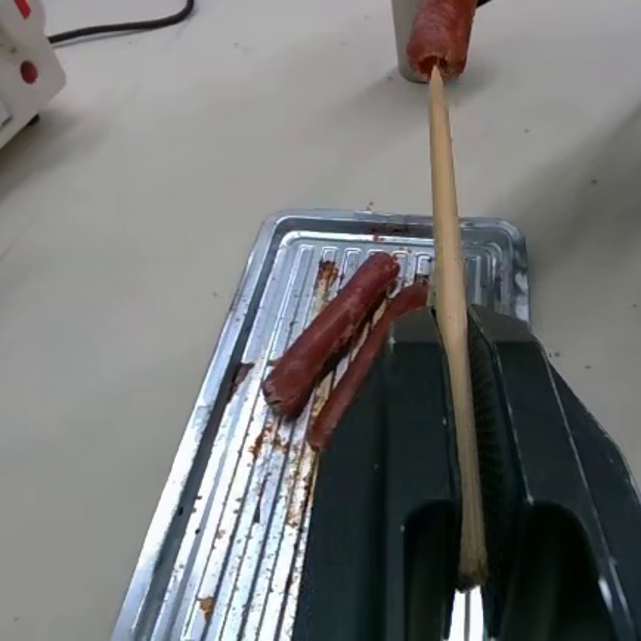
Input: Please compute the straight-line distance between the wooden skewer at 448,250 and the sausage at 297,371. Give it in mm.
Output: Roughly 155 millimetres.
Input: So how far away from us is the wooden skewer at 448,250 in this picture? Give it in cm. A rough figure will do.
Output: Estimated at 10 centimetres.
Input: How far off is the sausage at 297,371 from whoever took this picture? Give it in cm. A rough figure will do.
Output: Maybe 24 centimetres.
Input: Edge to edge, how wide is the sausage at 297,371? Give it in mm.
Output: It measures about 18 millimetres.
